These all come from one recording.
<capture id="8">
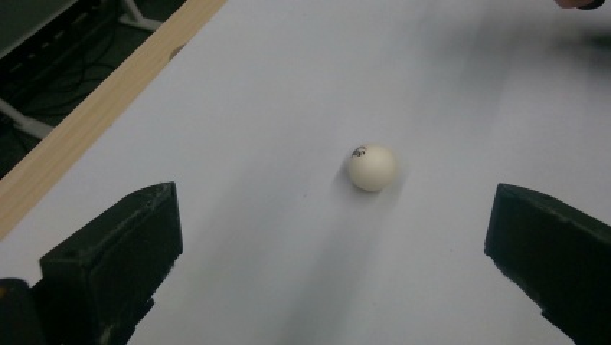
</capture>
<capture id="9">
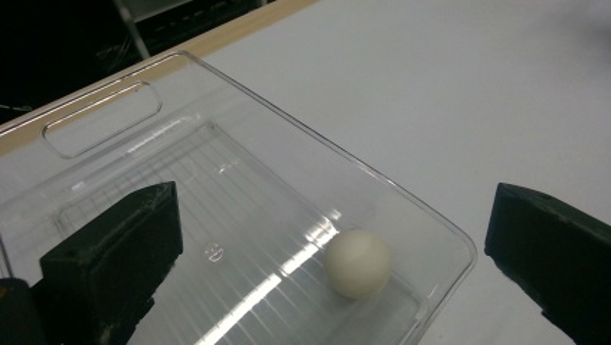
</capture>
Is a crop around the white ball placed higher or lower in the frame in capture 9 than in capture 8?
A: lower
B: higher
A
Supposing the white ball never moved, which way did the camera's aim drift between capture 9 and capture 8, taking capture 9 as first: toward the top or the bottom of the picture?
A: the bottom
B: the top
A
